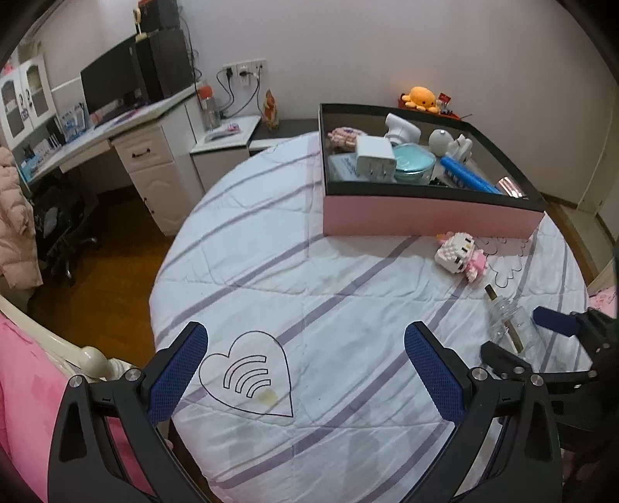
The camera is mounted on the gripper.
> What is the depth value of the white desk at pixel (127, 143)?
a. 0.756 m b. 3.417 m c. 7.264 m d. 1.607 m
a
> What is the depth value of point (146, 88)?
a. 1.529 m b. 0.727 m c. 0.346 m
b
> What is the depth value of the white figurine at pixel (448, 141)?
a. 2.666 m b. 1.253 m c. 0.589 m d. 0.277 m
d
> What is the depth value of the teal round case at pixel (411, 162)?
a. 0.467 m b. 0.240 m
b
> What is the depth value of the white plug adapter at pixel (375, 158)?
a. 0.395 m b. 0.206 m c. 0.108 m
b
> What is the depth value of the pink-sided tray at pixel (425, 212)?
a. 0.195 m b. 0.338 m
a
